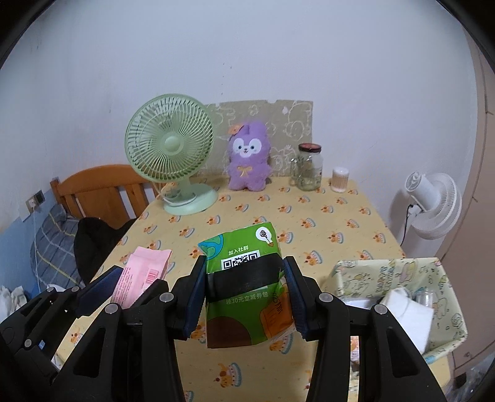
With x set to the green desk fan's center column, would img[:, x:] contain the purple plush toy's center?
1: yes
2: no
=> 1: yes
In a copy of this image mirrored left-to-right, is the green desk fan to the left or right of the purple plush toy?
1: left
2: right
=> 2: right
